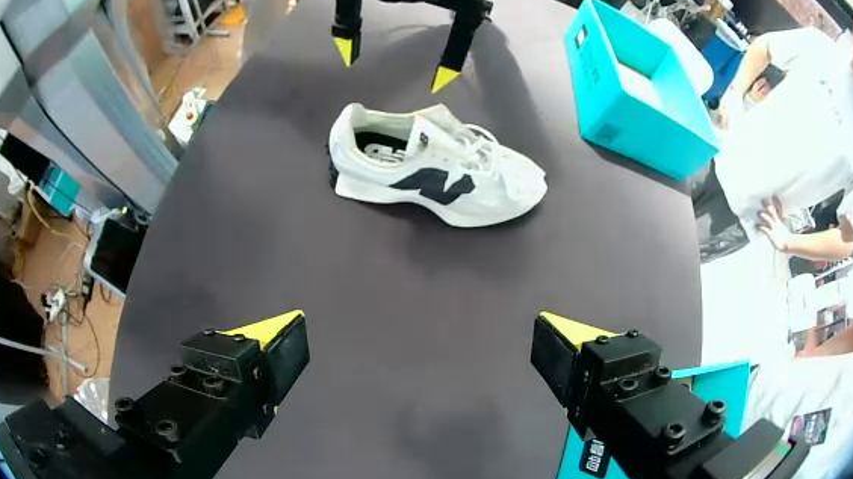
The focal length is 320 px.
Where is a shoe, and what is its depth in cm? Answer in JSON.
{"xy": [425, 159], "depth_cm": 34.2}
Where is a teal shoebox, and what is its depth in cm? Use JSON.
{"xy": [640, 109], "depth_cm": 42.7}
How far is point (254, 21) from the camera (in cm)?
85.1
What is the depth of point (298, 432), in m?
0.278
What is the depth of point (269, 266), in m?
0.357
